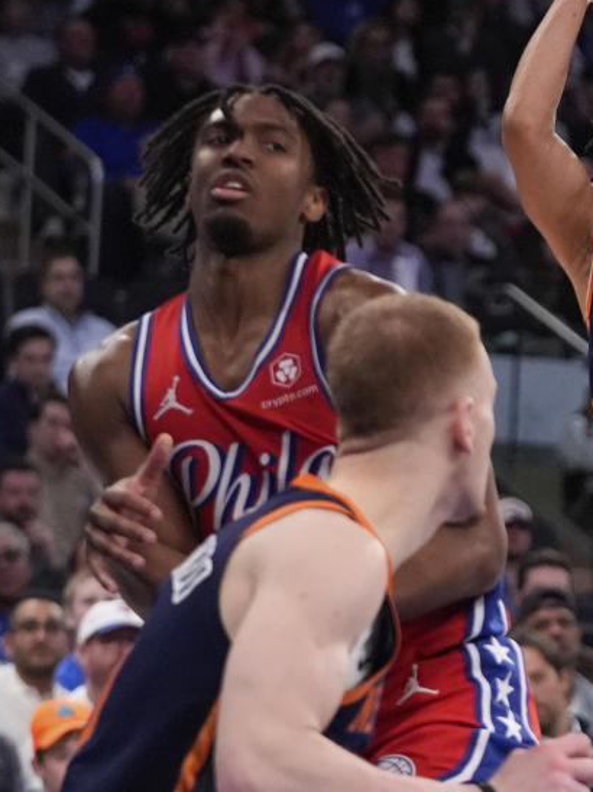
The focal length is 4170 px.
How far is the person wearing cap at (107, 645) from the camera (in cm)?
1464.1
